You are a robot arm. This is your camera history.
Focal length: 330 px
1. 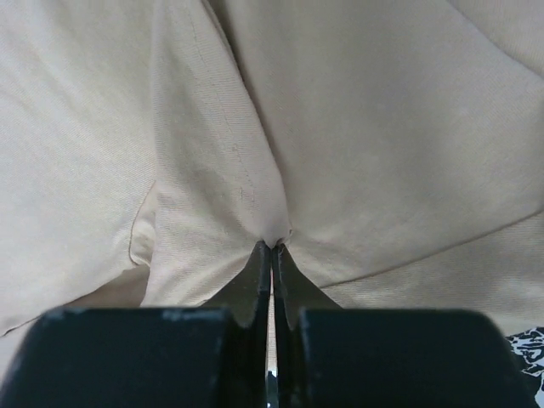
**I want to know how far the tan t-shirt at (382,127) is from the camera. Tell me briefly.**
About 12.4 centimetres.

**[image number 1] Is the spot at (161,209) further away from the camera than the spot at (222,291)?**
Yes.

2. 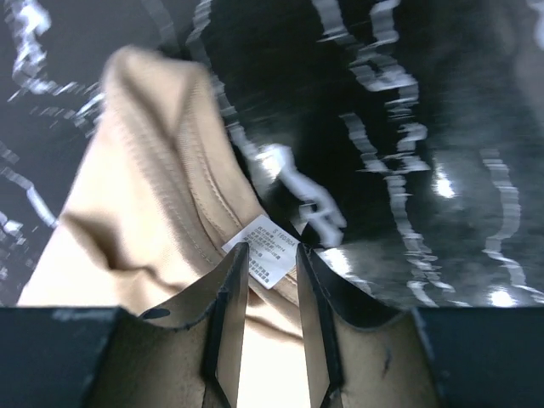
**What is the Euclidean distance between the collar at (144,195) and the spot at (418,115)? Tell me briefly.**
Estimated: 12.0 centimetres.

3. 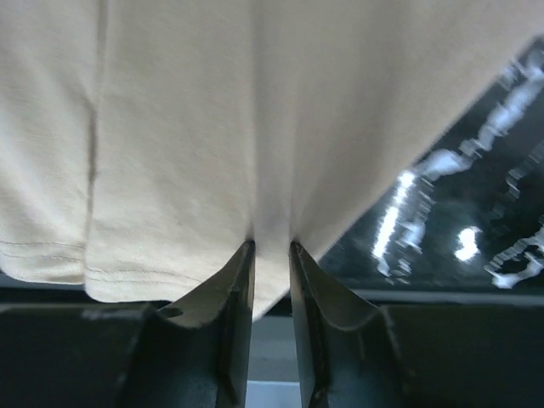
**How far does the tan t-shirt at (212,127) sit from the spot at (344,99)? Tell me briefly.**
4.3 centimetres or so.

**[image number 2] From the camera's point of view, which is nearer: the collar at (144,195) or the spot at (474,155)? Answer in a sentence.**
The nearer one is the spot at (474,155).

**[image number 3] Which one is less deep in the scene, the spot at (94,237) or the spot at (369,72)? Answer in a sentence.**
The spot at (369,72) is nearer.

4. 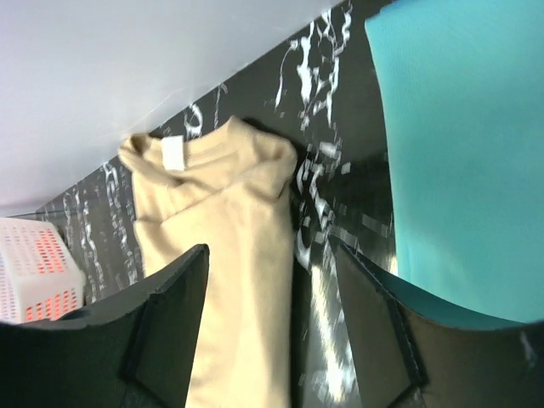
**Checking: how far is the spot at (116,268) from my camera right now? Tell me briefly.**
Approximately 47.3 centimetres.

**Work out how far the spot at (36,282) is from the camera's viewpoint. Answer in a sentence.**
Its depth is about 50.9 centimetres.

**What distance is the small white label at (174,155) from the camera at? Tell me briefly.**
About 31.0 centimetres.

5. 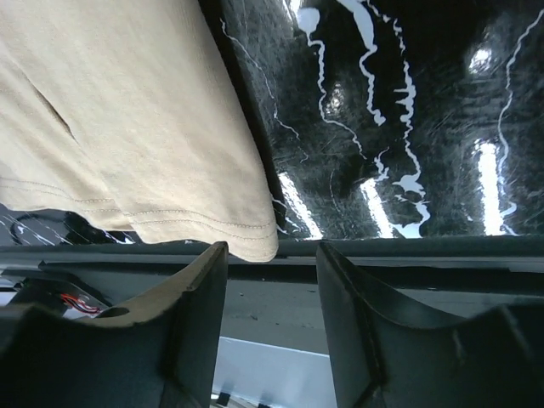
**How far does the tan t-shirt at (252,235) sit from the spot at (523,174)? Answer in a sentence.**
The distance is about 11.6 centimetres.

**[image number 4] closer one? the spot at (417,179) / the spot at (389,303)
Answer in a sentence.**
The spot at (389,303) is nearer the lens.

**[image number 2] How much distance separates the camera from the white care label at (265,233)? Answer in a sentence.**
The camera is 15.0 centimetres from the white care label at (265,233).

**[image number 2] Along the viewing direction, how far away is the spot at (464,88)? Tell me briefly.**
Roughly 10.5 centimetres.

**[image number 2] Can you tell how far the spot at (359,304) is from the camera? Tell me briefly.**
Depth: 8.1 centimetres.

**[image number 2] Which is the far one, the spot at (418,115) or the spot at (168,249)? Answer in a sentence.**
The spot at (168,249) is the farther one.

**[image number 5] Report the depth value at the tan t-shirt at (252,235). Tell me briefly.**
About 17.2 centimetres.

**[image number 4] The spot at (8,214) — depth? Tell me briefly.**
Looks like 73.8 centimetres.

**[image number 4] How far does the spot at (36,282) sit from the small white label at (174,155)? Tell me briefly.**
Close to 37.8 centimetres.

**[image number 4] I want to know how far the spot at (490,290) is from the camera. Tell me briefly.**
Looks like 13.0 centimetres.

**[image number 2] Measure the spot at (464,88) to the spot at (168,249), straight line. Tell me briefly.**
Somewhere around 14.5 centimetres.

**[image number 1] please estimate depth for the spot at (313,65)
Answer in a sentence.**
I'd say 11.8 centimetres.

